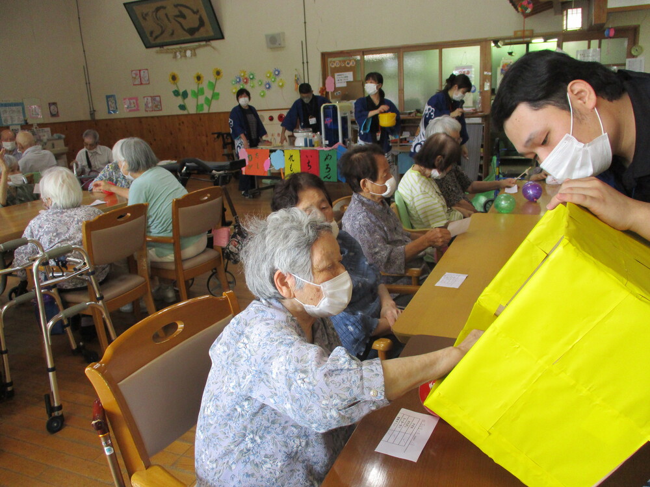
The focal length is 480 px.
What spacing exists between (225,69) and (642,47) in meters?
6.63

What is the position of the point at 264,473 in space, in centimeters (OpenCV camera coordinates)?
(-13, 48, 101)

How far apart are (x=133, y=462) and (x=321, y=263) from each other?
624mm

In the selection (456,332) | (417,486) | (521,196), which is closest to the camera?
(417,486)

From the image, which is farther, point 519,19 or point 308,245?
point 519,19

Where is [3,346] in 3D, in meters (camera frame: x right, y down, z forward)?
(-1.62, 0.52, 2.42)

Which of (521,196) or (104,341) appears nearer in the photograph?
(104,341)

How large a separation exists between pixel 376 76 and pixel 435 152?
329 centimetres

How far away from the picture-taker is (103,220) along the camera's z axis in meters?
2.60

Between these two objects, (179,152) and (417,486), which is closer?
(417,486)

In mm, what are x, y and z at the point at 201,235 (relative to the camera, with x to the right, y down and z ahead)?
(-883, -58, 3436)

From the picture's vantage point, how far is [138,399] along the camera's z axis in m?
1.14

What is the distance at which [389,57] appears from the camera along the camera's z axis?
306 inches

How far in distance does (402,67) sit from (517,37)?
174cm

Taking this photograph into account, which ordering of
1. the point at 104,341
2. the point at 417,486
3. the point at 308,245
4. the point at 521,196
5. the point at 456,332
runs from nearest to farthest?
1. the point at 417,486
2. the point at 308,245
3. the point at 456,332
4. the point at 104,341
5. the point at 521,196

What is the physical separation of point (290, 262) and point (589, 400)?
0.65 metres

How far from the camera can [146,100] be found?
999 centimetres

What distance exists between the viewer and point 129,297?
2885mm

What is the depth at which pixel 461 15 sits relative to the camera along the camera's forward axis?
714cm

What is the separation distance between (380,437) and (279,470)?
0.76ft

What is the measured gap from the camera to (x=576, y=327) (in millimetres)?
643

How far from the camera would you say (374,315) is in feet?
6.84

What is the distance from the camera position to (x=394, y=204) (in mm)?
3061
